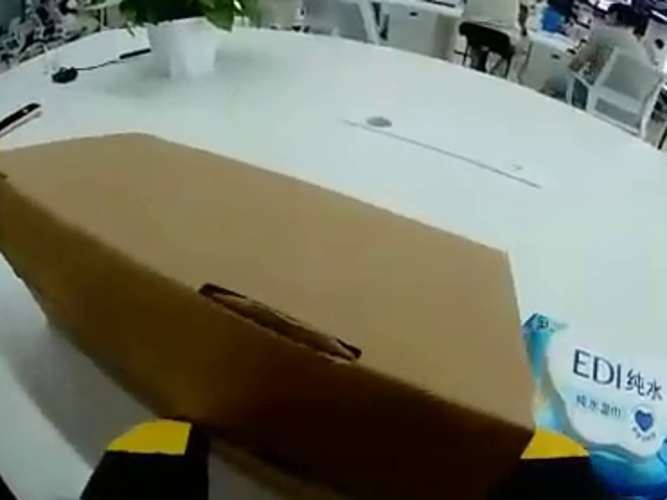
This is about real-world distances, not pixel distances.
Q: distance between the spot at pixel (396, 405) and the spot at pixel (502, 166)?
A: 19.2 inches
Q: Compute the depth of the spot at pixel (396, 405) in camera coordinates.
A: 2.9 inches
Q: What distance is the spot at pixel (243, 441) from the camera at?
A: 3.7 inches
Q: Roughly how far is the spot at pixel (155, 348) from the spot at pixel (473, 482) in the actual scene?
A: 3.7 inches
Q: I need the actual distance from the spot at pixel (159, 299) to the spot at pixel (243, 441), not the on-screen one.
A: 1.8 inches
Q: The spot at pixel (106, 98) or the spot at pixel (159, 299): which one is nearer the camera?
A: the spot at pixel (159, 299)
